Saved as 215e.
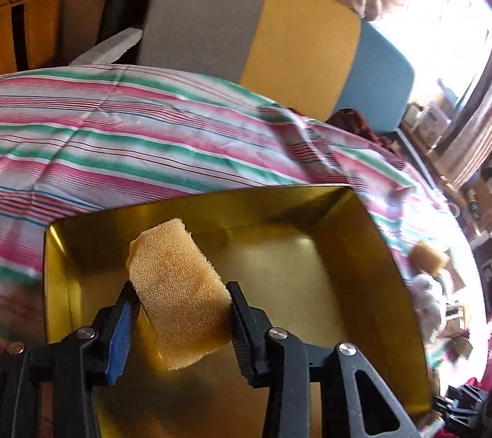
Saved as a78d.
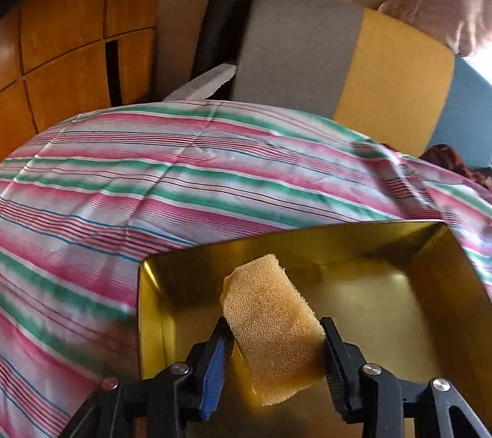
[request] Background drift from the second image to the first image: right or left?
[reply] left
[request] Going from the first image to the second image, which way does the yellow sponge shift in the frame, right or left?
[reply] right
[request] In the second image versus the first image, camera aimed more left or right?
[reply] left
